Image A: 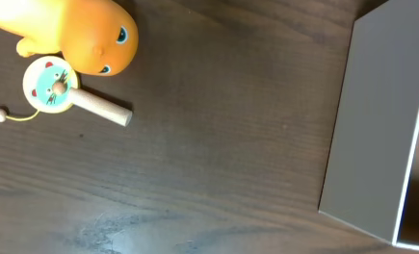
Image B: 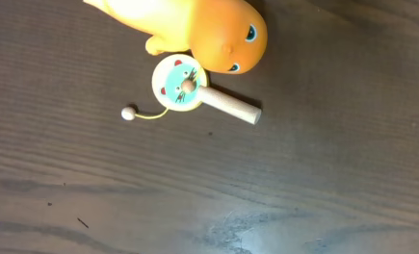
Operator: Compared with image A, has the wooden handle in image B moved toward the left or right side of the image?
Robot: right
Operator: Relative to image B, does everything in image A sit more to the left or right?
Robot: left
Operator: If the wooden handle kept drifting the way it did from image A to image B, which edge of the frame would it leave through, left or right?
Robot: right
